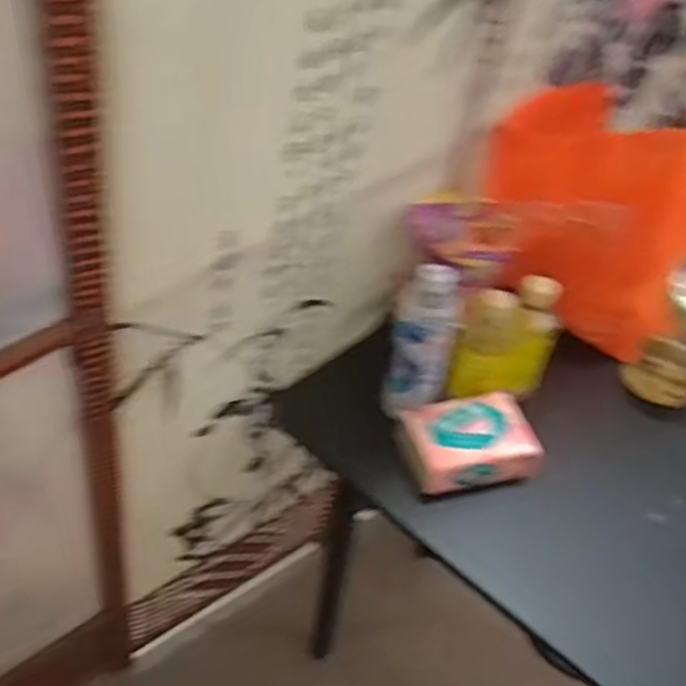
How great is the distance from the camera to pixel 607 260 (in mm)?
1002

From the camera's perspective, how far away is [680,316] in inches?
39.81

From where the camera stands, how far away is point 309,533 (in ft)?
5.488

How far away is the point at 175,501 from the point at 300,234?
459mm

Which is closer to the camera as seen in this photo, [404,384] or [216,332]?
[216,332]

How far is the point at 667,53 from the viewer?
3.913ft

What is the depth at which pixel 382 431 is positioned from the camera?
1153 millimetres

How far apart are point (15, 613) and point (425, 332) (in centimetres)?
64.1

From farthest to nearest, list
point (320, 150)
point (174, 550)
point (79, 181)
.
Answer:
point (174, 550), point (320, 150), point (79, 181)

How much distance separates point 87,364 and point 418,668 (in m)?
0.955

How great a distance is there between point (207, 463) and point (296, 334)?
24.0 centimetres

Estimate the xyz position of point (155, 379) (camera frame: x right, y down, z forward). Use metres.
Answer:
(-0.199, 0.041, 0.800)

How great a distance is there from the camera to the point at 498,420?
0.937m

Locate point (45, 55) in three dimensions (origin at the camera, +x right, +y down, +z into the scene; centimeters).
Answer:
(-18.3, -17.3, 47.6)

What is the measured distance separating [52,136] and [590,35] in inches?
28.51

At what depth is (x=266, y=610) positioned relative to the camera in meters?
1.460

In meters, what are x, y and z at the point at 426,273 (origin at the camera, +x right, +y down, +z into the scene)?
(0.088, -0.071, 0.858)

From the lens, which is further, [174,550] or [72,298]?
[174,550]

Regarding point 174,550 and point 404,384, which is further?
point 174,550

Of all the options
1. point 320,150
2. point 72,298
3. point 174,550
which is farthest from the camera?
point 174,550

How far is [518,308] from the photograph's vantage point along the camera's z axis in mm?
944

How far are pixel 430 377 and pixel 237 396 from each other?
0.778 ft

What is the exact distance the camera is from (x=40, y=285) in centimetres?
59.2
